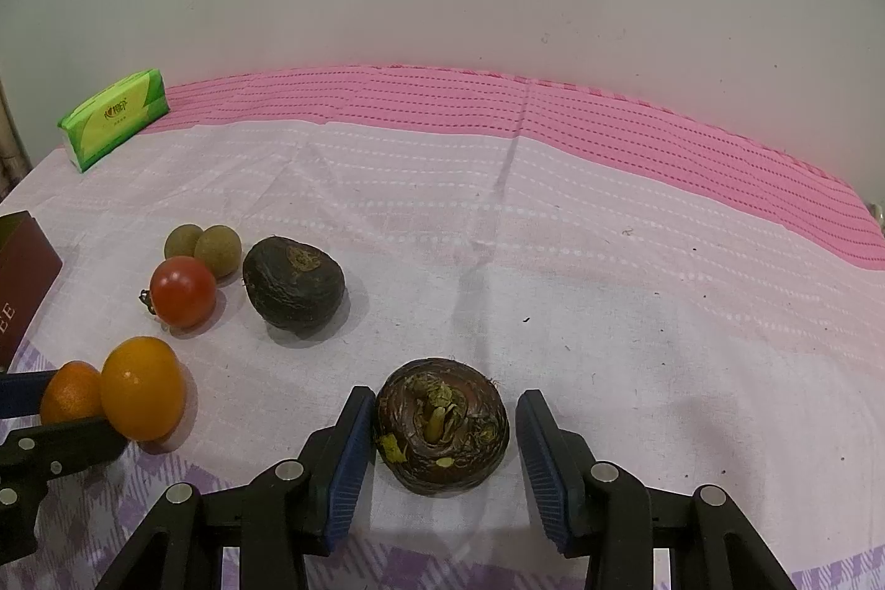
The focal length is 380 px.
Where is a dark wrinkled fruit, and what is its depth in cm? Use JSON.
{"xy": [441, 424], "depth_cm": 9.8}
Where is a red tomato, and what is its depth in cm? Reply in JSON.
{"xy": [182, 284], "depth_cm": 12.9}
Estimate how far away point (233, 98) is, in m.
0.32
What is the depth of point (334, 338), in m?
0.14
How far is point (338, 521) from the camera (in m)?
0.07
